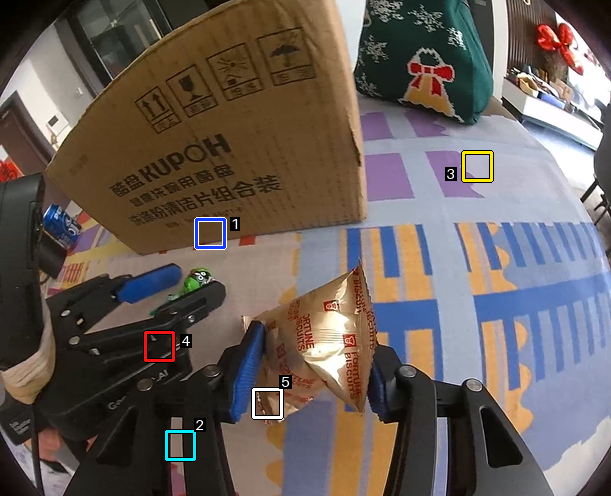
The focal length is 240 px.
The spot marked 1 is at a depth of 0.17 meters.
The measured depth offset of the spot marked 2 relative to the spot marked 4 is 0.03 meters.
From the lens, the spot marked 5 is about 0.10 meters away.
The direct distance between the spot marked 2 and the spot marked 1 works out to 0.17 meters.
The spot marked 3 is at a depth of 0.16 meters.
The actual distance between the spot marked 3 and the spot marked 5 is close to 0.24 meters.
